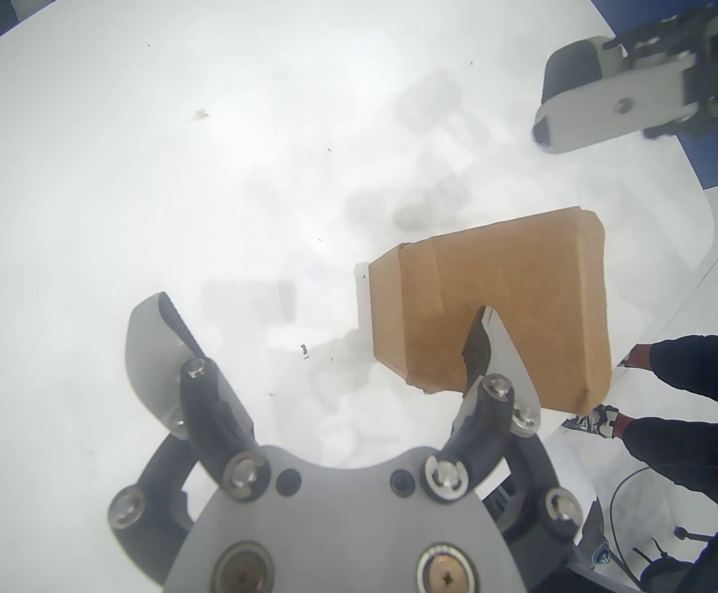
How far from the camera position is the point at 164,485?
2.68 inches

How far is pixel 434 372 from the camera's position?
0.140 metres

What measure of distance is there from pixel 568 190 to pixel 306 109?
265mm

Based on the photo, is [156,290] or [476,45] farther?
[476,45]

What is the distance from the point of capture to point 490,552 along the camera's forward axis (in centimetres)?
4.6

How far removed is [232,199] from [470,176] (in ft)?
0.691

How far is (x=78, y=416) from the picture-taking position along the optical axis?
19.2cm

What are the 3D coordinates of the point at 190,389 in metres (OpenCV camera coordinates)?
(-0.045, 0.026, 0.074)

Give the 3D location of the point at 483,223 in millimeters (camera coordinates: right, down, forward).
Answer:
(124, -67, 244)

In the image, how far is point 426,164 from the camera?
238 mm

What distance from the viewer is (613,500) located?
1067 mm

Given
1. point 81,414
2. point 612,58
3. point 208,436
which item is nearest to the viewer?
point 208,436

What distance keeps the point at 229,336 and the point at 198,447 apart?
0.157 meters

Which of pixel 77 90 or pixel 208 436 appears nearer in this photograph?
pixel 208 436

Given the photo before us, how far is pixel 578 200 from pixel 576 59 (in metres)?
0.153

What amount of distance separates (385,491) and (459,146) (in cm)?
27.6

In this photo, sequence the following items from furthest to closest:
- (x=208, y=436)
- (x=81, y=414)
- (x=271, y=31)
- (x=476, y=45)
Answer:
(x=476, y=45), (x=271, y=31), (x=81, y=414), (x=208, y=436)

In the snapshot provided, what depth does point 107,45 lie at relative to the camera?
0.652 ft

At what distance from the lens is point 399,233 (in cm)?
23.3

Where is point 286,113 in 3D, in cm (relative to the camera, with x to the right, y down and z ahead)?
(-5.2, -15.4, 22.2)

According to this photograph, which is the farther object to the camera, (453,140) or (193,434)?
(453,140)

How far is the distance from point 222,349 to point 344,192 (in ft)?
0.532

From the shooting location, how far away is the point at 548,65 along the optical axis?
164 millimetres
